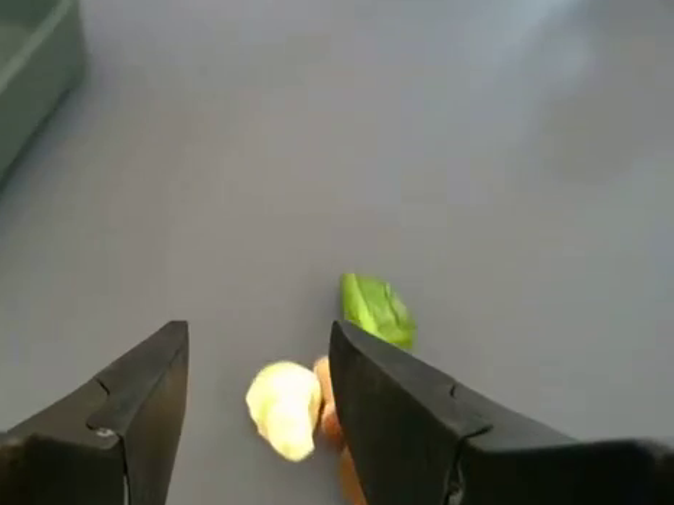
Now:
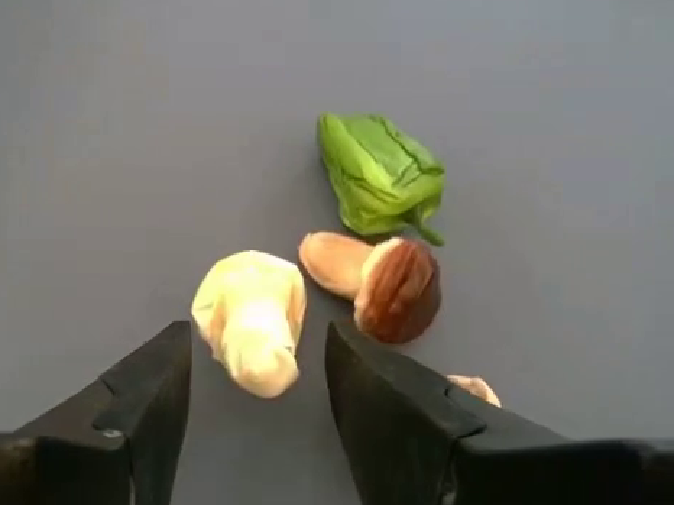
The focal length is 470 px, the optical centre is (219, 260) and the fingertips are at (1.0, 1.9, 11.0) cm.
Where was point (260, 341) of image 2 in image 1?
[290, 425]
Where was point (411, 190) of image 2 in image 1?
[391, 335]
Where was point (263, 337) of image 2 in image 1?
[292, 423]
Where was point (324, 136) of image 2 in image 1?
[340, 288]
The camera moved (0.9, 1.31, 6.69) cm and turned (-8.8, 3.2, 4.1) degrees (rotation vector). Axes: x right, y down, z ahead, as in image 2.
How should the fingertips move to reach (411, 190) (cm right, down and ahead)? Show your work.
In image 1: (391, 335)
Lens distortion: small
Without the rotation = (391, 335) rotated by (8.8, -3.2, -4.1) degrees = (362, 250)
Shift in y = 250 − 190 = 60 px
Pixels from centre = 250 − 260 = -10 px
Depth = (focal length × move down − pixels from centre × move ahead) / shift = (470 × 1.31 − (-10) × 6.69) / 60 = (615.7 − (-66.9)) / 60 = 682.6 / 60 = 11.4 cm
Right of the camera = (x − centre x) × depth / focal length = (411 − 219) × 11.4 / 470 = 4.7 cm
Down from the camera = (y − centre y) × depth / focal length = (190 − 260) × 11.4 / 470 = -1.7 cm
Offset = (right, down, depth) − fingertips = (4.7, -1.7, 11.4) − (1.0, 1.9, 11.0) = (3.7, -3.6, 0.4) cm
Between the fingers? no
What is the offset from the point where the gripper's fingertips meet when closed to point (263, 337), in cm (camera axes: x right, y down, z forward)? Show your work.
In image 1: (292, 423)
Lens distortion: small
Without the rotation = (292, 423) rotated by (8.8, -3.2, -4.1) degrees = (271, 340)
Shift in x = 271 − 263 = 8 px, too small to triangulate
Estimated depth ≈ 10.0 cm
Right of the camera = (x − centre x) × depth / focal length = (263 − 219) × 10.0 / 470 = 0.9 cm
Down from the camera = (y − centre y) × depth / focal length = (337 − 260) × 10.0 / 470 = 1.6 cm
Offset = (right, down, depth) − fingertips = (0.9, 1.6, 10.0) − (1.0, 1.9, 11.0) = (-0.1, -0.3, -1.0) cm
Between the fingers? yes
